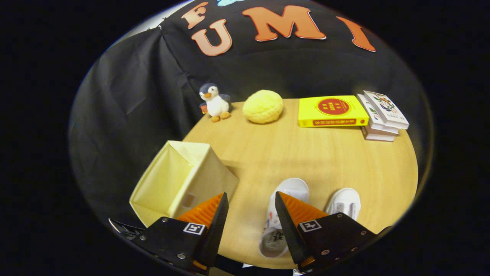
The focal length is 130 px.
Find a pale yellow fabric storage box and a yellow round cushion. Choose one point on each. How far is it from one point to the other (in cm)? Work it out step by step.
Pale yellow fabric storage box: pixel (183, 176), depth ≈ 37.9 cm
Yellow round cushion: pixel (263, 106), depth ≈ 42.3 cm
Difference across the image ≈ 39.2 cm
Depth difference = 42.3 - 37.9 = 4.4 cm
Distance = sqrt(difference across the image^2 + depth difference^2) = sqrt(39.2^2 + 4.4^2) = 39.4 cm
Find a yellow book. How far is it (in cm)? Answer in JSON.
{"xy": [331, 111], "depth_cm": 35.9}
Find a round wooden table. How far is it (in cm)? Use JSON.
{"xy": [306, 153], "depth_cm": 34.5}
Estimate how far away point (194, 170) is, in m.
0.207
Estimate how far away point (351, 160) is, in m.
0.271
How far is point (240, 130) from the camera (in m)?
0.506
